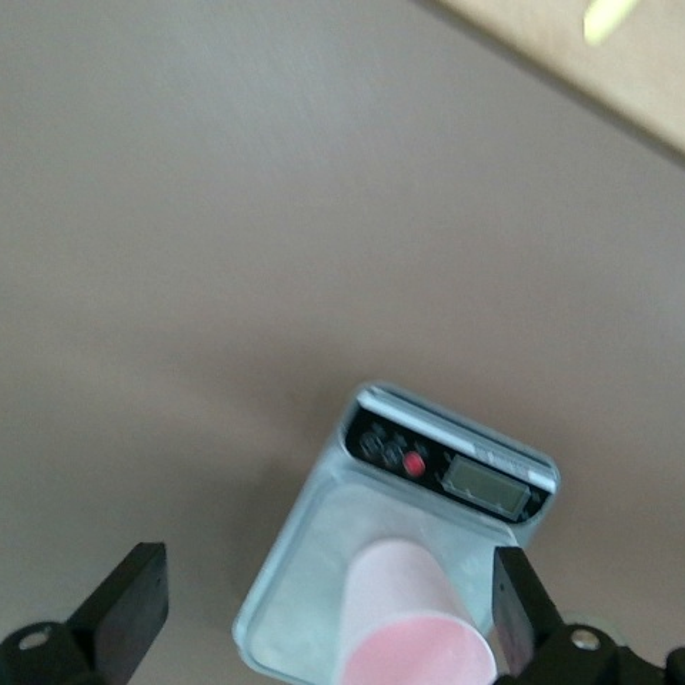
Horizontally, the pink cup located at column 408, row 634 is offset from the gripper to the right.
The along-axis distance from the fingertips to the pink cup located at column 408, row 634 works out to 6.8 cm.
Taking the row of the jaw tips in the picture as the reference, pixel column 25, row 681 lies below it.
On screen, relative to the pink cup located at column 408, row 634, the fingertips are higher.
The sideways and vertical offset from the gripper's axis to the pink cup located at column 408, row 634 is 2.8 cm right and 6.7 cm down.
